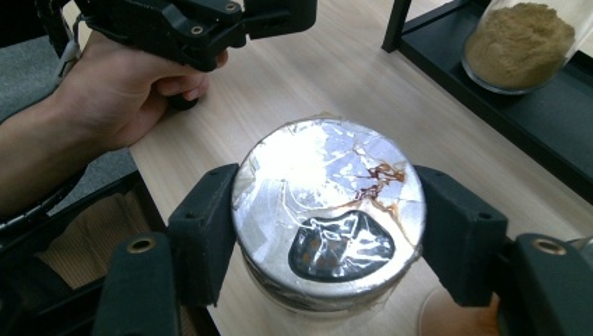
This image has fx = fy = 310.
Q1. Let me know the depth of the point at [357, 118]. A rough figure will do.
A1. Approx. 24cm.

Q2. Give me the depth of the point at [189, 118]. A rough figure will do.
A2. Approx. 24cm.

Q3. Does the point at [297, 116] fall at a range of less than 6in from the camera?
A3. No.

